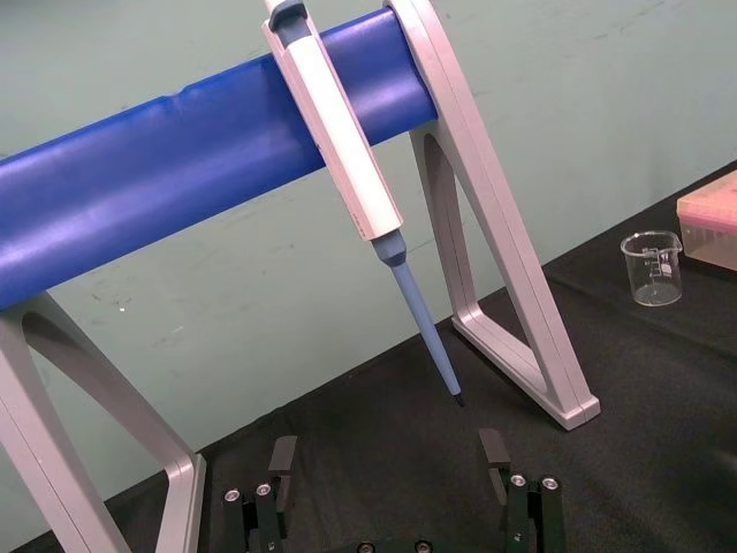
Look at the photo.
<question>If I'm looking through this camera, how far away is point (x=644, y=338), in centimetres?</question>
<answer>Approx. 30.5 cm</answer>
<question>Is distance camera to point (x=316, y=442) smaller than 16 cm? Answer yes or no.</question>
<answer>No</answer>
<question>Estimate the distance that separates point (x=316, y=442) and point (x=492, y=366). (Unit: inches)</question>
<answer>Approx. 5.8 in</answer>
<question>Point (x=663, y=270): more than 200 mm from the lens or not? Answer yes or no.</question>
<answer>Yes</answer>
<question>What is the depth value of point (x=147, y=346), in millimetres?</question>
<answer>Approx. 640 mm</answer>
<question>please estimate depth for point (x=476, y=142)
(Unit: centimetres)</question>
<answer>Approx. 24.9 cm</answer>
